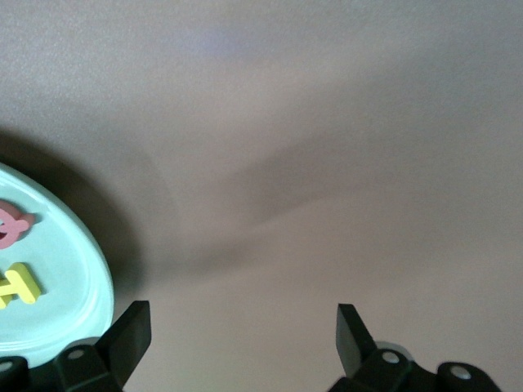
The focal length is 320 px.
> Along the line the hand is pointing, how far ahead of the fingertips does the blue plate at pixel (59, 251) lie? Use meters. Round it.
It's 0.05 meters.
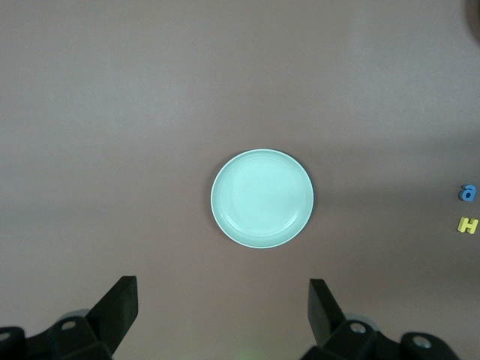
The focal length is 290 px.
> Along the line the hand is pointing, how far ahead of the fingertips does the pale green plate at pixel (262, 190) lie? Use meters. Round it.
It's 0.42 meters.
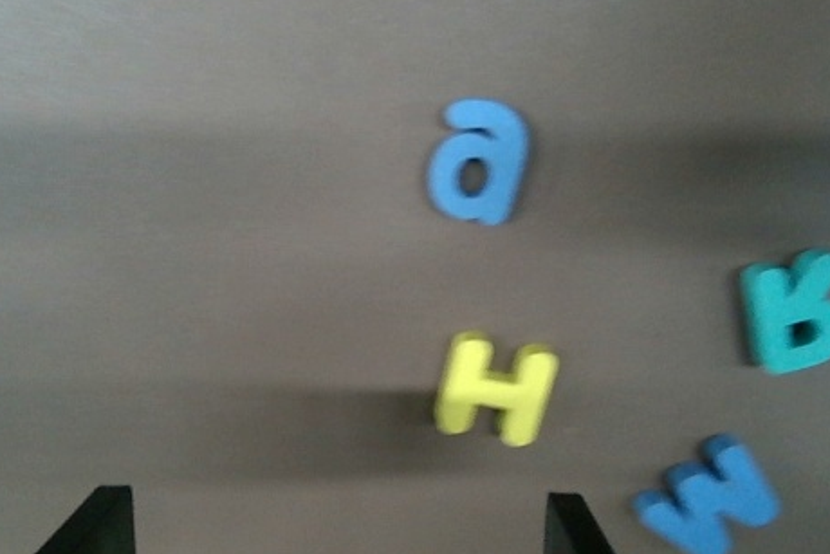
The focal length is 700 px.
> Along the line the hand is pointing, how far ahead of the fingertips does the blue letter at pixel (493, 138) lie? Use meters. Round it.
It's 0.04 meters.
